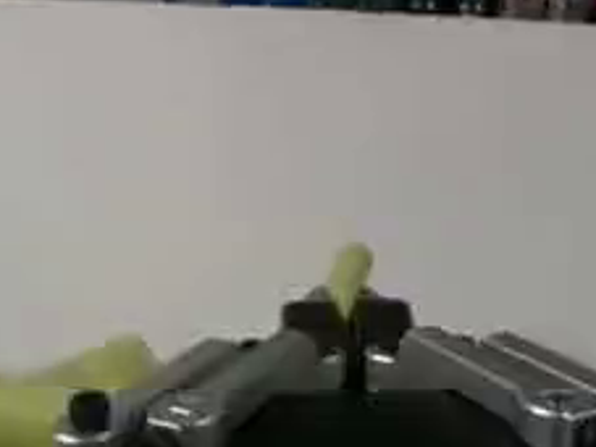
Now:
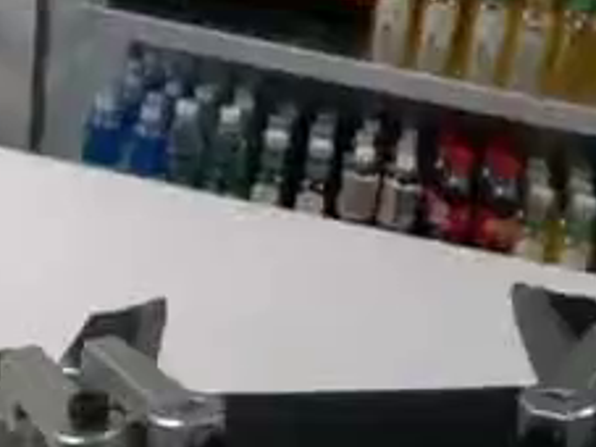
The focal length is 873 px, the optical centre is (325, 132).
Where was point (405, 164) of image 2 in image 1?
out of view
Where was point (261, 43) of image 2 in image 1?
out of view
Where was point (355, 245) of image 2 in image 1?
[570, 47]
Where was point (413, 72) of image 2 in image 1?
out of view
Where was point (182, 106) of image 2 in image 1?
out of view
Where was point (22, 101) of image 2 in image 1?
out of view
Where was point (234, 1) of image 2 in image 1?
out of view
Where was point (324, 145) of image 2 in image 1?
out of view
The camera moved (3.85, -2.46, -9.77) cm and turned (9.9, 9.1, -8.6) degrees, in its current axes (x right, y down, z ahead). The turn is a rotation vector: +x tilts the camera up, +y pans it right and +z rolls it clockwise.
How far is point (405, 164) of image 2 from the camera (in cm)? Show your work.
Match in image 1: out of view, so can't triangulate
Depth: about 139.2 cm
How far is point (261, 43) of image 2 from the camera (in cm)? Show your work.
Match in image 1: out of view, so can't triangulate
Depth: about 133.8 cm
